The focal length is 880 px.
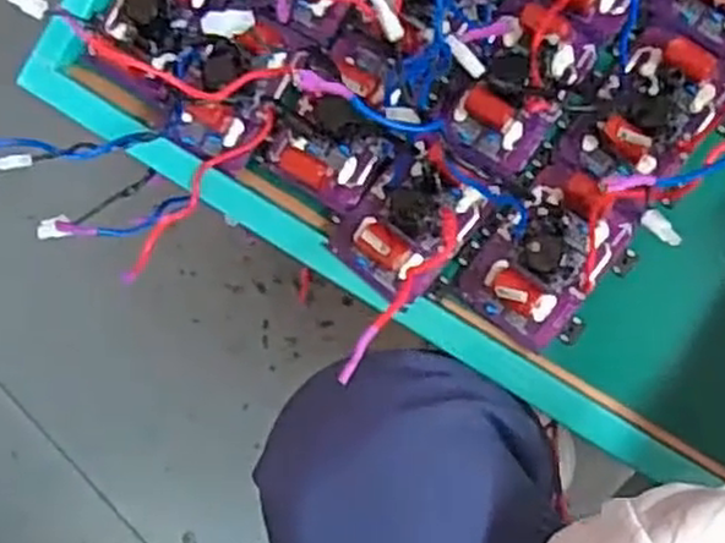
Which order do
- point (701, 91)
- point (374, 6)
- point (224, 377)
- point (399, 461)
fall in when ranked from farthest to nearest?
1. point (224, 377)
2. point (374, 6)
3. point (701, 91)
4. point (399, 461)

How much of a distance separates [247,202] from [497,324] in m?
0.171

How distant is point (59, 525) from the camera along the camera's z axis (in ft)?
3.640

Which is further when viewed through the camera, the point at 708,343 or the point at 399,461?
the point at 708,343

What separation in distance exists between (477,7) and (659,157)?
0.141 metres

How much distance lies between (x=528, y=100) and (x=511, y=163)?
0.125 feet

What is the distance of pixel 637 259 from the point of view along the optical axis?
19.83 inches

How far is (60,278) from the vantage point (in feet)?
3.573

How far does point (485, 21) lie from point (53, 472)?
83.7 cm

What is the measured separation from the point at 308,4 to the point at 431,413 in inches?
10.96

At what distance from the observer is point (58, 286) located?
1091 millimetres

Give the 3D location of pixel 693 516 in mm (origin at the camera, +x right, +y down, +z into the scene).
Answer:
(123, 91, 320)

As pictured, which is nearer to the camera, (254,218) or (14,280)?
(254,218)

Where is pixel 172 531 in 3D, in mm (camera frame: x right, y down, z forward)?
(-222, 307, 1063)

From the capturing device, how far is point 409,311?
1.713 ft

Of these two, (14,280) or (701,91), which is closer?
(701,91)

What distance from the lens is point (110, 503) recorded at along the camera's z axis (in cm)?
107.8

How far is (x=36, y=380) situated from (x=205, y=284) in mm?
254

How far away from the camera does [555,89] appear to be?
0.514 m

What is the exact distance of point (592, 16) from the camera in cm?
50.7

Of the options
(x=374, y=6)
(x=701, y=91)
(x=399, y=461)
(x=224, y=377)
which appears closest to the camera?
(x=399, y=461)

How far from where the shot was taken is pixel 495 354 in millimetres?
516

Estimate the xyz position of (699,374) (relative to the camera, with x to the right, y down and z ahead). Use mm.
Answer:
(197, 60, 501)
